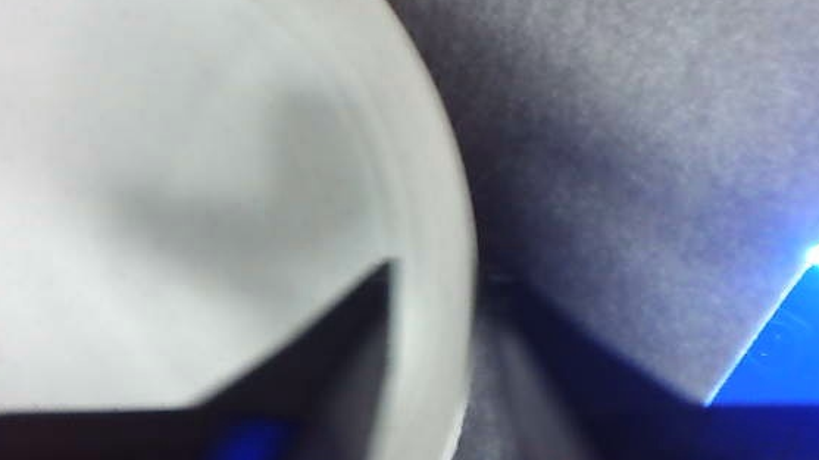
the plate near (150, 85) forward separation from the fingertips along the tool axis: 3.2 centimetres
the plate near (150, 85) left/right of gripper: Left
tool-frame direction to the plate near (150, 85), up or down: Up
